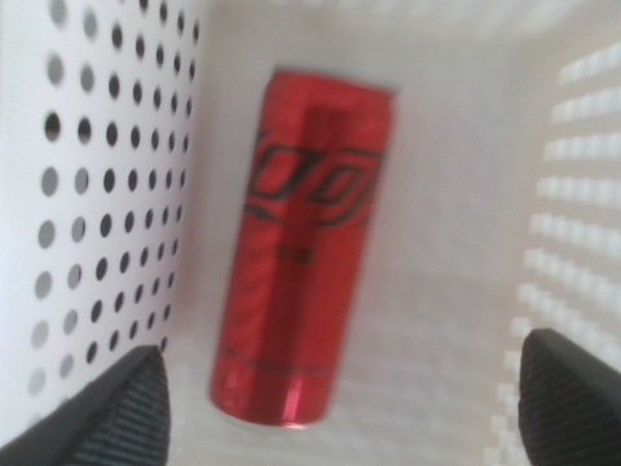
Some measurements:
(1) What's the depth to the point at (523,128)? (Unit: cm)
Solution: Roughly 25.6 centimeters
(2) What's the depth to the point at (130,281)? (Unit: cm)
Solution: Roughly 22.1 centimeters
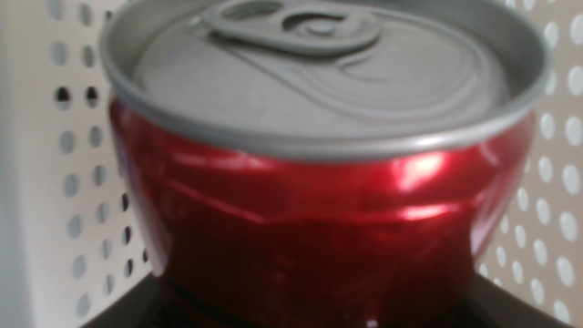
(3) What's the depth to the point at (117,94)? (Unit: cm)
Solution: Roughly 25.1 centimeters
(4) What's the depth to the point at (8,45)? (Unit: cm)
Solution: Roughly 13.8 centimeters
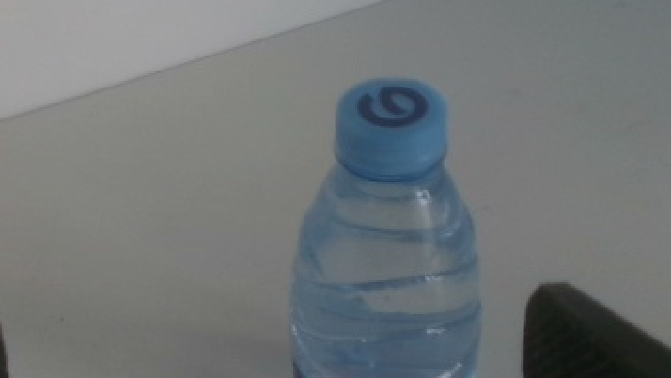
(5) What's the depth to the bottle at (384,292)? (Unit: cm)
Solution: Roughly 26.8 centimeters
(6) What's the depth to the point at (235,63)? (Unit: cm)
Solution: Roughly 58.3 centimeters
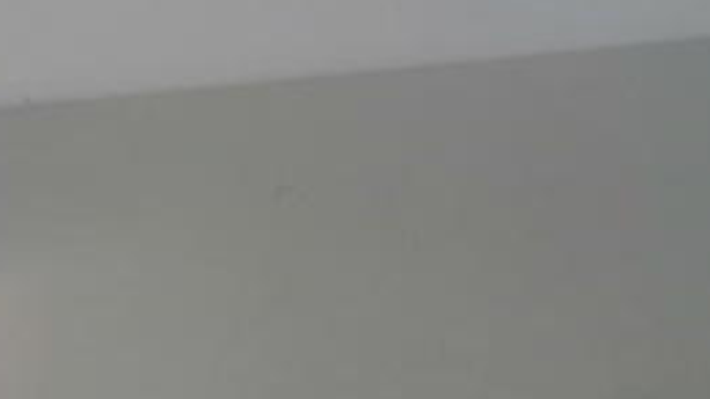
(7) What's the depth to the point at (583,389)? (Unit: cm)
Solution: Roughly 43.7 centimeters
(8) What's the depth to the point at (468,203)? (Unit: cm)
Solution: Roughly 55.3 centimeters
